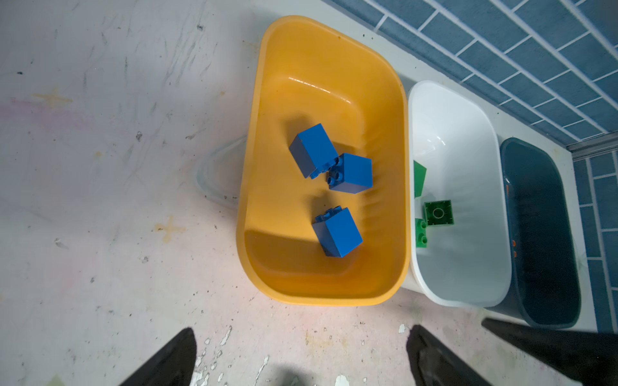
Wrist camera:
Q: If a scanner moves across this frame left to right, which of the blue lego at 335,229 or the green block at 438,211 gets scanned earlier?
A: The blue lego.
Q: If the blue lego at 335,229 were mistakenly moved to exactly where the green block at 438,211 is, would it shift to the right or left?
A: Right.
